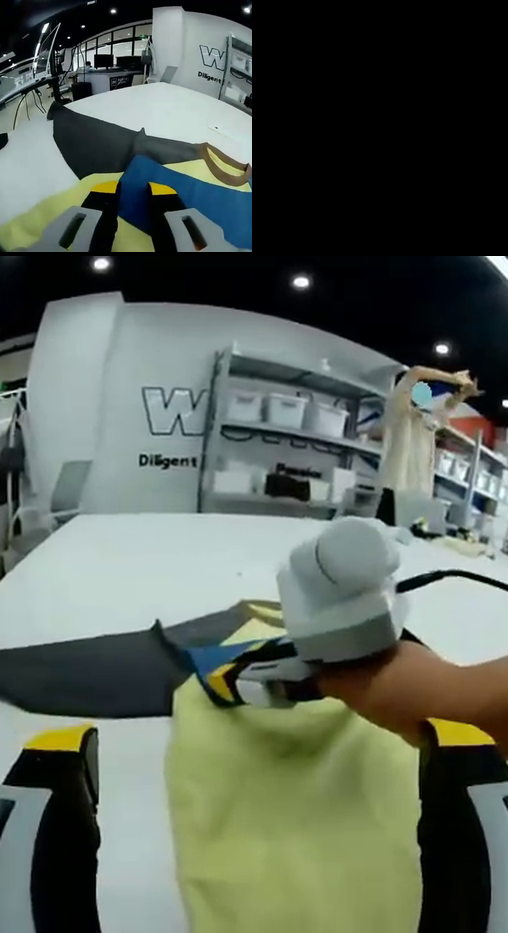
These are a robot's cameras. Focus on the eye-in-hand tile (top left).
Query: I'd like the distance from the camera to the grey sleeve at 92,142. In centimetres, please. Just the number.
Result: 19.4
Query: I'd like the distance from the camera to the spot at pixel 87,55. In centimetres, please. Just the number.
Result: 452.5
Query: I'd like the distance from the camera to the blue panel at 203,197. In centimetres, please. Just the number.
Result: 9.1
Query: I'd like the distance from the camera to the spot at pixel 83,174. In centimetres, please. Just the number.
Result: 13.5
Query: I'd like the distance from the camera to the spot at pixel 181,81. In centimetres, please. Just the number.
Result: 211.6
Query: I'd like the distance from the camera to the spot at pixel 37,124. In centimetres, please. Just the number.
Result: 25.8
